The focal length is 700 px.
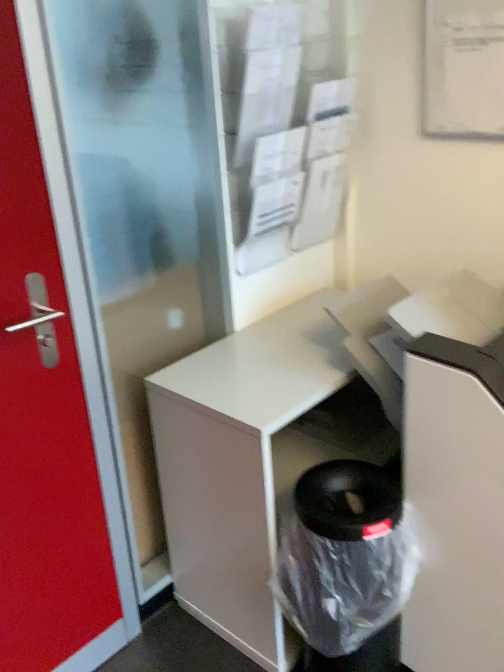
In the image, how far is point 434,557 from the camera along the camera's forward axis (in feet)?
5.36

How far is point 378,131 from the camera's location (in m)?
2.12

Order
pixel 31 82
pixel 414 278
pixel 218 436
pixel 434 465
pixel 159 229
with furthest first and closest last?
pixel 159 229
pixel 414 278
pixel 218 436
pixel 434 465
pixel 31 82

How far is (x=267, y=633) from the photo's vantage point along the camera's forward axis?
1859mm

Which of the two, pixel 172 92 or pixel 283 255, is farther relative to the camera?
pixel 283 255

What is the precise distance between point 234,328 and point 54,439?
26.2 inches

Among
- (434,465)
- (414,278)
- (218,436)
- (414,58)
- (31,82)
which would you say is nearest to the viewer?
(31,82)

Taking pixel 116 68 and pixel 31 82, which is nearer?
pixel 31 82

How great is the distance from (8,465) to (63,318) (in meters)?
0.35

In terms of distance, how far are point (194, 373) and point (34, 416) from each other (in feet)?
1.43

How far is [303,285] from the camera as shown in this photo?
88.2 inches

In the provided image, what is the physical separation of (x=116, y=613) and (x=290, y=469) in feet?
2.03

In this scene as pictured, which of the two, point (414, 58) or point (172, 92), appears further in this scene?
point (414, 58)

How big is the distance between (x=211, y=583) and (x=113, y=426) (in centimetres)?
56

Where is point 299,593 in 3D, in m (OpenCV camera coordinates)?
(0.11, 0.60, 1.66)

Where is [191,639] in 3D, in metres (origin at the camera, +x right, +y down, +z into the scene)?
(-0.17, 0.87, 2.04)

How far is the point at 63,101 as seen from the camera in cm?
145

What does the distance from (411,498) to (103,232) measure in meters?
1.05

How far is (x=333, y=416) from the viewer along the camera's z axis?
2246 mm

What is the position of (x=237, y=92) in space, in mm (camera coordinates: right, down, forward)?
(-37, -633, 1775)

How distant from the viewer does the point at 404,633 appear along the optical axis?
181 centimetres

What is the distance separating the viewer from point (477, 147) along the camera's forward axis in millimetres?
1918

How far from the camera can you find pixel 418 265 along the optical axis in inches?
86.7
